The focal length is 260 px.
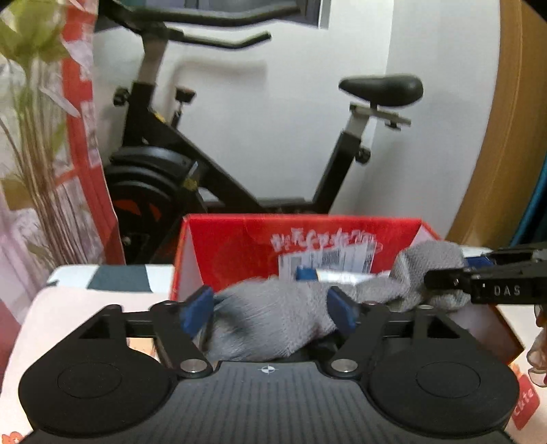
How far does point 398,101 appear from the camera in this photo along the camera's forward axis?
538 mm

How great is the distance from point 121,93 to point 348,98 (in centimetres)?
77.5

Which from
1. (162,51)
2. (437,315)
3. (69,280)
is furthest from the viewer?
(162,51)

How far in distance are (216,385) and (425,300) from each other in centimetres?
22.3

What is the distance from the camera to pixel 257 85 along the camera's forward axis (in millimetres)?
791

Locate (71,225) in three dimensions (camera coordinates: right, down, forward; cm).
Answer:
(-36.3, -0.7, 36.5)

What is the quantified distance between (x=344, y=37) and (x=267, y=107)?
412mm

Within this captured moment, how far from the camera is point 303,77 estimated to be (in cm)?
79.0

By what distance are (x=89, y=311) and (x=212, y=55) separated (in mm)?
836

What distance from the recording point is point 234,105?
2.698 ft

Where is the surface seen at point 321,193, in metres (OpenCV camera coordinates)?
(0.155, -0.105, 0.749)

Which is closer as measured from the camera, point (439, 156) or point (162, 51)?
point (162, 51)

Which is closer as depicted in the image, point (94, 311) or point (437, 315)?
point (437, 315)

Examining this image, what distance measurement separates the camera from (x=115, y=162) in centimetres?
58.7

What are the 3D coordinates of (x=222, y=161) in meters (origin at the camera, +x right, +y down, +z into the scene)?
(-0.180, -0.256, 0.931)

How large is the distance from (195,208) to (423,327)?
0.688 m

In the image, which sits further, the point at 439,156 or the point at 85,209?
the point at 439,156

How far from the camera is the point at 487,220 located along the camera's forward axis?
0.479 m

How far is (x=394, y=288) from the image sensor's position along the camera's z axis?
7.84 inches

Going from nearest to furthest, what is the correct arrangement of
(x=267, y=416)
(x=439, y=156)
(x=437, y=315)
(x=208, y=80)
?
(x=267, y=416) < (x=437, y=315) < (x=439, y=156) < (x=208, y=80)

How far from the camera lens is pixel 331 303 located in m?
0.122

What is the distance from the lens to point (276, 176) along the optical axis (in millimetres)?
991

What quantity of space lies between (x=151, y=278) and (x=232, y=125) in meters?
0.686
